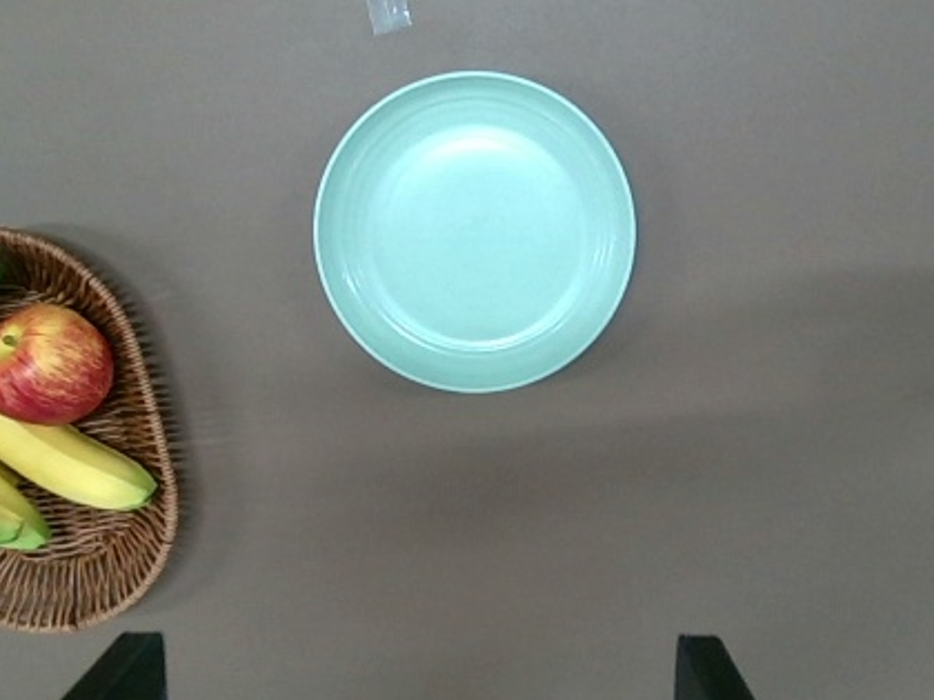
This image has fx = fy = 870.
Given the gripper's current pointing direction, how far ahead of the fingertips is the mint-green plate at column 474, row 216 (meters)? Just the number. 0.39
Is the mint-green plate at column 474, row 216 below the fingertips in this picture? no
